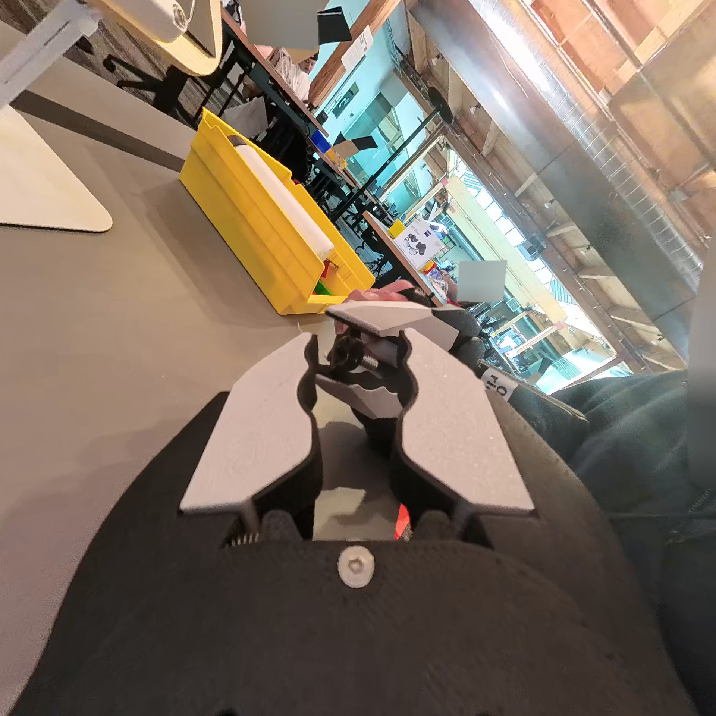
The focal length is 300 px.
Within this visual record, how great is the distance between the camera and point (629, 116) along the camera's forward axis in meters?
3.007

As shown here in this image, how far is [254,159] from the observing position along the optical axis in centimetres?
42.9

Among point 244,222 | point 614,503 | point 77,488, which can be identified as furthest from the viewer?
point 244,222

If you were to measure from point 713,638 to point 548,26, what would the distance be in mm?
4976

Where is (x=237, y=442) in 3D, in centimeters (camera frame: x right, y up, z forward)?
(-3.0, -2.1, 7.5)

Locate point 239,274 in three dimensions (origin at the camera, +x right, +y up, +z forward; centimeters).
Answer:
(-16.4, 11.6, 41.6)

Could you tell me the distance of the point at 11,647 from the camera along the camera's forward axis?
0.117 metres

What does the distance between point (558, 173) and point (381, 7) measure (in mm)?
2730

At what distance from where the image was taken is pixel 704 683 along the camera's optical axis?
0.161m

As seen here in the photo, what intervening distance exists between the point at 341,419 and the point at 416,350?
11.42 inches

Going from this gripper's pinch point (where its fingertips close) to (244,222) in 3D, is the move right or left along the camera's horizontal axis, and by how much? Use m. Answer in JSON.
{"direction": "left", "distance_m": 0.156}

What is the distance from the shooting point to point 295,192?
1.939 feet

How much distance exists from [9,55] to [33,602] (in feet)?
1.186

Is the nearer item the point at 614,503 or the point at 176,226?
the point at 614,503

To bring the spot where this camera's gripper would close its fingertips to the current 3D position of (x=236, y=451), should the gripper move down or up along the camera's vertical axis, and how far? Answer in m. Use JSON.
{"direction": "down", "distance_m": 0.033}

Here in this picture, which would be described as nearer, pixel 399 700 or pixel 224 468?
pixel 399 700

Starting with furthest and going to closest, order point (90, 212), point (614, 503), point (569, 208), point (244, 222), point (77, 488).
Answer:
1. point (569, 208)
2. point (244, 222)
3. point (90, 212)
4. point (614, 503)
5. point (77, 488)

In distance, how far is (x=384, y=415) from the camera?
182 millimetres

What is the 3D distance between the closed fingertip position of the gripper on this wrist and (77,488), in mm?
169

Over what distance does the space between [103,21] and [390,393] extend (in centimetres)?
452.6

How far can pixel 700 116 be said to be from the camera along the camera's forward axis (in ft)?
8.365

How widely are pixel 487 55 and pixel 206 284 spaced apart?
4834 millimetres

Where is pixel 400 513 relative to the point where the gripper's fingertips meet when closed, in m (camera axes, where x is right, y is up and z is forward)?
(0.052, -0.201, 0.226)

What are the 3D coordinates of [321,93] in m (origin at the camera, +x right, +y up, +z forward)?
(-0.457, 3.332, 3.778)

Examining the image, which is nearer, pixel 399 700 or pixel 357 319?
pixel 399 700

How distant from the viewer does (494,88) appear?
136.96 inches

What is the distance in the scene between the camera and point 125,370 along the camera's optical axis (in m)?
0.217
